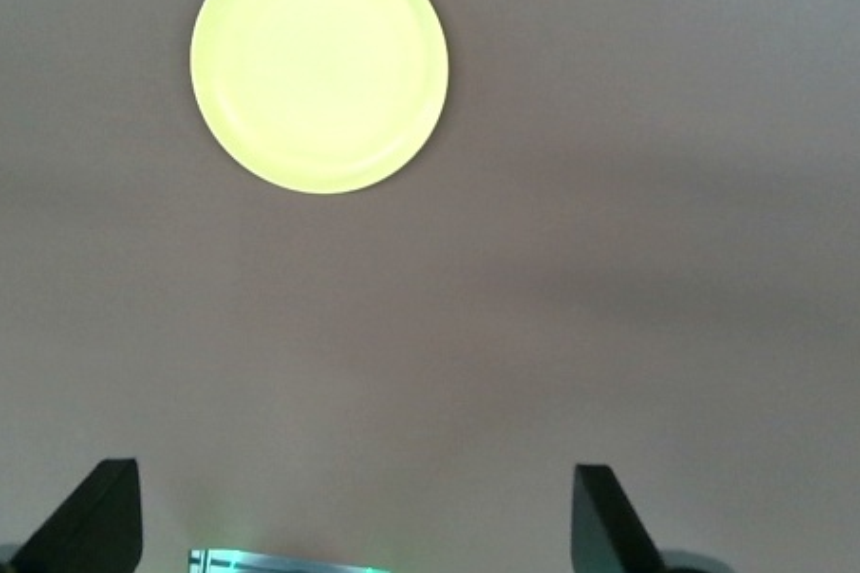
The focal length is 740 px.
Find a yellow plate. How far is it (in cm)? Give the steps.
Location: (317, 55)
Endpoints: (190, 64), (447, 64)
Apparent size = 447 − 190 = 257 px
Actual size ≈ 18.7 cm
Depth = focal length × actual size ÷ apparent size = 740 × 18.7 ÷ 257 = 53.8 cm
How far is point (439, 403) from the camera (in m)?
0.647
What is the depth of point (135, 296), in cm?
61.0
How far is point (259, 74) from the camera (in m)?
0.546
